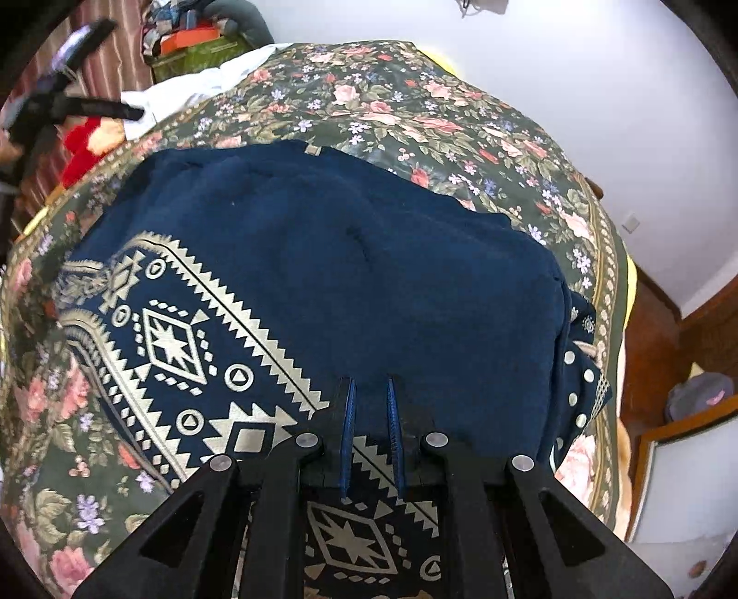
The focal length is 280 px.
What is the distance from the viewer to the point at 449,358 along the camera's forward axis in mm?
123

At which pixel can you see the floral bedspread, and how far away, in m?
(415,106), 0.400 m

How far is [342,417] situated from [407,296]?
0.221 feet

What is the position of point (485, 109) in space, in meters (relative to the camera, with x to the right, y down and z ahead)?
(0.205, -0.365, 0.388)

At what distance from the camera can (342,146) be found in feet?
0.750

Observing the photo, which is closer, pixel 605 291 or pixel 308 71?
pixel 605 291

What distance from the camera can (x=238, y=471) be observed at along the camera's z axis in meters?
0.063

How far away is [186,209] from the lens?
158 mm

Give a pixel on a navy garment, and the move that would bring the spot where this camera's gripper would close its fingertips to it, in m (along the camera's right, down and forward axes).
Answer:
(369,257), offset (-0.003, -0.064, 0.014)

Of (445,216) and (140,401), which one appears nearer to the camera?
(140,401)

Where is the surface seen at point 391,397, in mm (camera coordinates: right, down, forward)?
(7, 32, 101)

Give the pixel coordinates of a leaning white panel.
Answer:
(682, 483)

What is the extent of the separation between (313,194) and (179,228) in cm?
9.4

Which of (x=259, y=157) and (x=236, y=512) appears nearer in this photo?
(x=236, y=512)

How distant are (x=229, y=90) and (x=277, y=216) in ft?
1.491

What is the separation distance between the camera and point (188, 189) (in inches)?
6.85

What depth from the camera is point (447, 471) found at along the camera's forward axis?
63 mm

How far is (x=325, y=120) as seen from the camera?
0.817 ft

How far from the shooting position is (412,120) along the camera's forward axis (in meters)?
0.288

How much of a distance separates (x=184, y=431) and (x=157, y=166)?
0.252m
